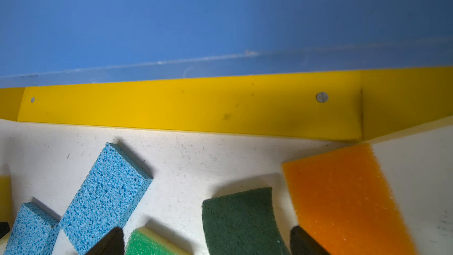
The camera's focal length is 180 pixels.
Adding atmospheric haze in post, where far objects fade toward gray, which of the dark-green sponge at pixel (249, 254) or the light blue sponge at pixel (109, 194) would keep more of its original color? Answer: The dark-green sponge
Hit the orange sponge at pixel (347, 211) sideways toward the nearest side edge of the frame. Which way is that, right or left? Answer: Right
To widen the gap between the dark-green sponge at pixel (249, 254) and the orange sponge at pixel (347, 211) by nudging only the orange sponge at pixel (347, 211), which side of the orange sponge at pixel (347, 211) do you touch, right or left, in the camera's view? Answer: Left
If this were one lens of a stereo pair, which would show the larger disparity between left and right images: the dark-green sponge at pixel (249, 254) or the light blue sponge at pixel (109, 194)? Answer: The dark-green sponge
If the two vertical halves of the frame changed places, would the light blue sponge at pixel (109, 194) be found to the left of the centre line? Answer: No
Would shifting the dark-green sponge at pixel (249, 254) to the right, in the camera's view, reduce its clearance from the light blue sponge at pixel (109, 194)? Answer: No
